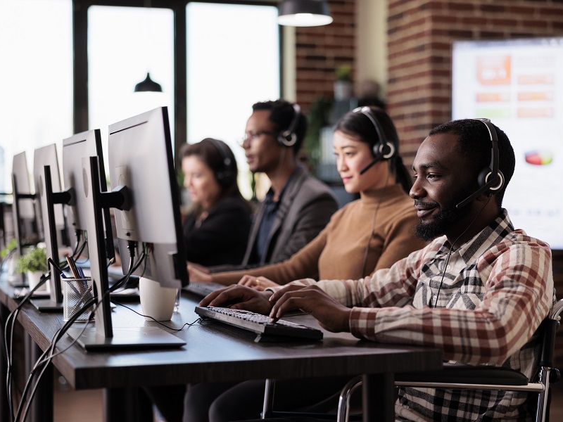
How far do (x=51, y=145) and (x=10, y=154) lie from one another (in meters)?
3.27

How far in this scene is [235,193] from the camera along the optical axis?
11.6ft

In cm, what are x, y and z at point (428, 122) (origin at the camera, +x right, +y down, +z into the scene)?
(83, -50, 438)

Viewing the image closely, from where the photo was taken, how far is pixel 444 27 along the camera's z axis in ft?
14.4

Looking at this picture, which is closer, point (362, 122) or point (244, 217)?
point (362, 122)

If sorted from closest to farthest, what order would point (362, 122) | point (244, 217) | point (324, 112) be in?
1. point (362, 122)
2. point (244, 217)
3. point (324, 112)

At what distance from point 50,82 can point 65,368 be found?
14.5ft

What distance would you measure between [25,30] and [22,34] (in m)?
0.04

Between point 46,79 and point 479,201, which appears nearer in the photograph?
point 479,201

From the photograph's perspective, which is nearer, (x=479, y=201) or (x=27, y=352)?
(x=479, y=201)

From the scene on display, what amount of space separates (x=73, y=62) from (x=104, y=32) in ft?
1.01

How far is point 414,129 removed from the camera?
4.54m

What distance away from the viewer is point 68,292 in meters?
1.69

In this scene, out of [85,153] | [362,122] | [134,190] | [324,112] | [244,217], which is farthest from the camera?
[324,112]

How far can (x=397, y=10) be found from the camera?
4.75 meters

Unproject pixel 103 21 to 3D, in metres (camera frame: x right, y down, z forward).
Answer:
(-1.25, -1.33, 5.41)

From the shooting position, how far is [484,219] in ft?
5.39

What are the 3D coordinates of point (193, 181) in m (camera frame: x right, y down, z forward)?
(-0.40, -0.14, 3.55)

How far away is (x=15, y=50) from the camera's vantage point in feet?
17.3

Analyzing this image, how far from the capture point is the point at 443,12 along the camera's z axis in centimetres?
437

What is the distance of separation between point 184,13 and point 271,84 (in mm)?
809

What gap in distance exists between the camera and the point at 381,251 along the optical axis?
7.70 feet

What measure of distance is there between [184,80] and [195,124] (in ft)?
1.06
